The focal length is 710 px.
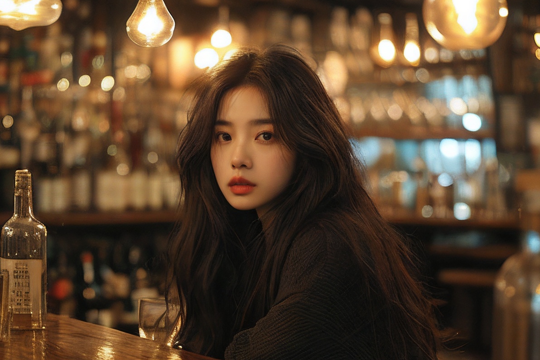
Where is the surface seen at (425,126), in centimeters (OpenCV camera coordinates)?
(86, -29, 394)

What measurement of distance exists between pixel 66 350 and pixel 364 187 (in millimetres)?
628

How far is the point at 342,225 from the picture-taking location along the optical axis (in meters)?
1.20

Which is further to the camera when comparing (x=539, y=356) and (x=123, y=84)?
(x=123, y=84)

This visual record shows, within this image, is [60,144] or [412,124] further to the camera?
[412,124]

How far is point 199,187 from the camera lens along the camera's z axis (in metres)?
1.46

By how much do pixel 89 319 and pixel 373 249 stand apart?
2.20 metres

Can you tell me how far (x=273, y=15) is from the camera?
4.14 metres

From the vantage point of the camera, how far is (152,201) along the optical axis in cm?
333

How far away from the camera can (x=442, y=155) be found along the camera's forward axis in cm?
409

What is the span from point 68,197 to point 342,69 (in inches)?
70.3

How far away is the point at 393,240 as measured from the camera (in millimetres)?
1317

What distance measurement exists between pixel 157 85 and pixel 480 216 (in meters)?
1.78

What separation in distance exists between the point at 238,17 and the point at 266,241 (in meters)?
2.90

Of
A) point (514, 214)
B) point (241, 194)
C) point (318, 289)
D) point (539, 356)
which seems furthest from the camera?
point (514, 214)

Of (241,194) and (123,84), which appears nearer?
(241,194)

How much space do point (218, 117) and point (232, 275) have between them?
0.32 m

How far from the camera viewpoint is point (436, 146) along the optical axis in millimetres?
4117

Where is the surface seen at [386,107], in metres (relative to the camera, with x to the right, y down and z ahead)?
(0.66, -0.41, 4.06)

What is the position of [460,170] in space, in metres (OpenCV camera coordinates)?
(1.06, -0.05, 3.98)

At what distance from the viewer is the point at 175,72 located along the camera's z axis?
3604mm

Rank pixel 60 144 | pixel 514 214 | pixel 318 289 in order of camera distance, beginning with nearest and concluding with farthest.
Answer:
pixel 318 289 < pixel 60 144 < pixel 514 214

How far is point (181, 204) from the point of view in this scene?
161 centimetres
